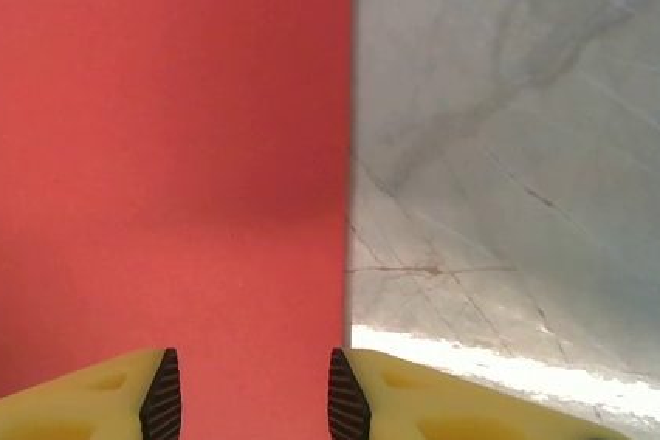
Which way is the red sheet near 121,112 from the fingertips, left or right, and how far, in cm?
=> Left 2.8 centimetres
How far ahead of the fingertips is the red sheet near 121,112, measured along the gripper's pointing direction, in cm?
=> Approx. 5.5 centimetres
